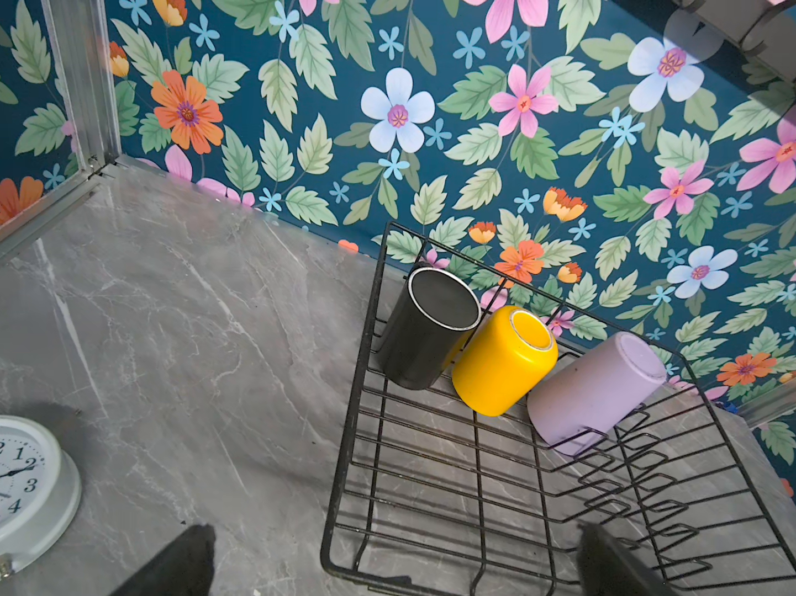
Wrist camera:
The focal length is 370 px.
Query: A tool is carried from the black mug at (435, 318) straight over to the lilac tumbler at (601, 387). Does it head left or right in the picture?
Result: Right.
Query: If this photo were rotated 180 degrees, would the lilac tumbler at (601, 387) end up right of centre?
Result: No.
